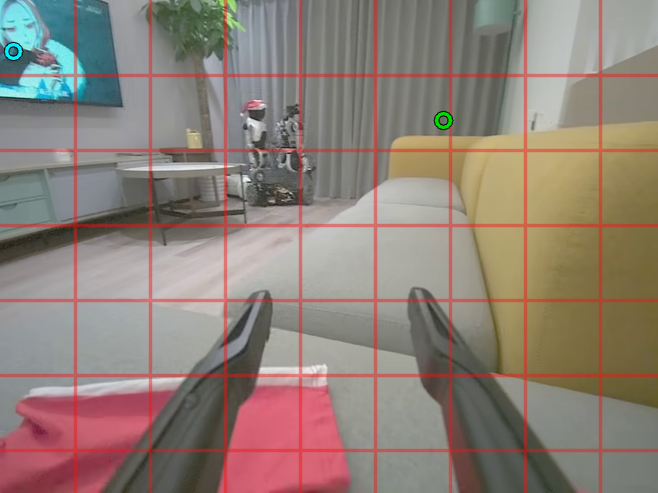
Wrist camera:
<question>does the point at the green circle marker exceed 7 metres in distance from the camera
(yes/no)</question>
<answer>No.</answer>
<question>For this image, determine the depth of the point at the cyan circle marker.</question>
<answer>Approximately 1.99 metres.</answer>
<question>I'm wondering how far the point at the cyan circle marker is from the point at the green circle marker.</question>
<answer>Approximately 3.31 metres.</answer>
